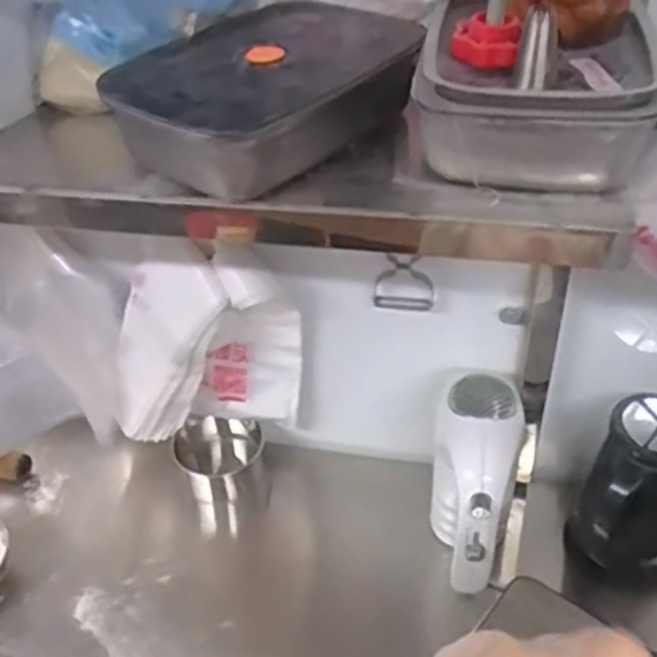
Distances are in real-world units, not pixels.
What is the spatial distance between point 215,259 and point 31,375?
0.263m

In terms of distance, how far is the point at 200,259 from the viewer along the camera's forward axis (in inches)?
28.51

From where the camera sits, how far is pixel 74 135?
0.542 meters

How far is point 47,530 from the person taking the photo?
33.82 inches

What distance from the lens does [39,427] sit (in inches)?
33.94

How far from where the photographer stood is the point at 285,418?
84.8 centimetres

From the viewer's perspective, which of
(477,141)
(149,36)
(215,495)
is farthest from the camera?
(215,495)

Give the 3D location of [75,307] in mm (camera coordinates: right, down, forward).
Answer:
(-253, -21, 795)

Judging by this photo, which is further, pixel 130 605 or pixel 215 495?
pixel 215 495

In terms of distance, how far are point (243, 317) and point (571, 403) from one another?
0.331 m

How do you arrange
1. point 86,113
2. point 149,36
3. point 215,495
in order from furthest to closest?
1. point 215,495
2. point 86,113
3. point 149,36

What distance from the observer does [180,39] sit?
0.489 meters

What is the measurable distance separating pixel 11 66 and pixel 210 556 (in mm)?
595

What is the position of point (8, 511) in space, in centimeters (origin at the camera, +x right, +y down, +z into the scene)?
(-36.5, 20.9, 90.8)

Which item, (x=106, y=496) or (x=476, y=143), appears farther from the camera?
(x=106, y=496)

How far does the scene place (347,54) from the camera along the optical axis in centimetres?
48.6

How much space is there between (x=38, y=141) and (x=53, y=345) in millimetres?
319

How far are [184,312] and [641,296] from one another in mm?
417

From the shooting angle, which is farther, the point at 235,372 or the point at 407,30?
the point at 235,372

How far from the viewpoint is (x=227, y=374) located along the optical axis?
0.836 meters

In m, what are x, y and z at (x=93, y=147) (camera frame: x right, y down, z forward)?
(-0.156, -0.121, 0.528)

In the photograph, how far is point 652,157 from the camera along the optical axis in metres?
0.472

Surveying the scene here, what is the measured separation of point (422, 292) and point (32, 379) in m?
0.416
